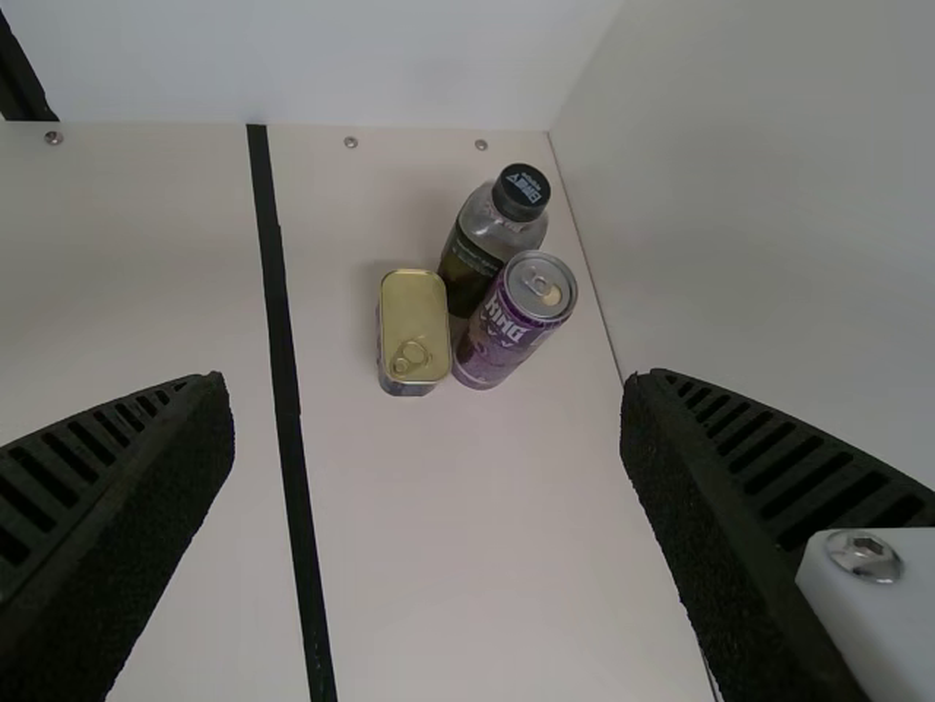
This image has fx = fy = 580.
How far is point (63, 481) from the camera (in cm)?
7.5
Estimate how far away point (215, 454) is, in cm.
10.3
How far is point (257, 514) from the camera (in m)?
0.43
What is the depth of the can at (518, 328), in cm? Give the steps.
Physical size ~ 5.1 cm
Opposite edges: (483, 300), (539, 345)
Size in the image = sqrt((539 - 483)**2 + (345 - 300)**2) = 72 px
Distance = focal length * physical size / size in the image = 580 * 5.1 / 72 = 41.1 cm
